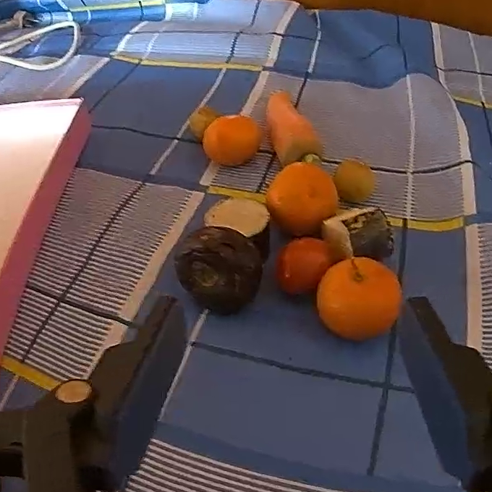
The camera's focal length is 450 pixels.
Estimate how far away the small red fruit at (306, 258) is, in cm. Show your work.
Real span ≈ 3.2 cm
Edges: (283, 290), (321, 238)
Span in the image = √((321 − 283)² + (290 − 238)²) = 64 px
Distance from the camera = focal length × real span ÷ span in the image = 450 × 3.2 ÷ 64 = 22.5 cm
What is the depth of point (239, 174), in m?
0.30
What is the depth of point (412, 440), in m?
0.16
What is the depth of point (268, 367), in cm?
19.0
